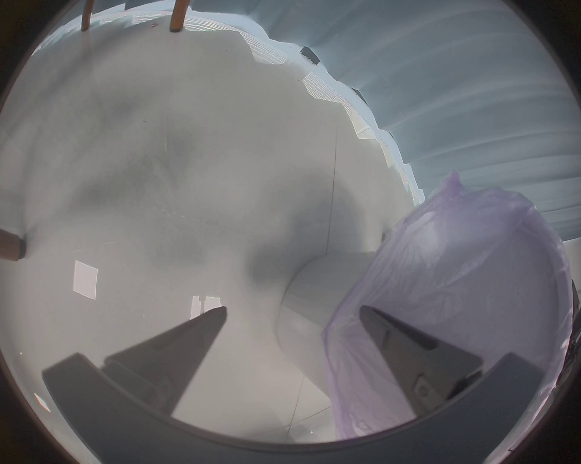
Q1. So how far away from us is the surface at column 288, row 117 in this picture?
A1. That's 228 millimeters.

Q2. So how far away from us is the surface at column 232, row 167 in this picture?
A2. That's 171 millimeters.

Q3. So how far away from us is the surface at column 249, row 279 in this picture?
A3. That's 170 millimeters.

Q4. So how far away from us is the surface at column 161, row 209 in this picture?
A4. That's 125 millimeters.

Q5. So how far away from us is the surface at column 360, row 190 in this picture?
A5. That's 328 millimeters.

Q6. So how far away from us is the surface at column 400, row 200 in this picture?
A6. That's 505 millimeters.

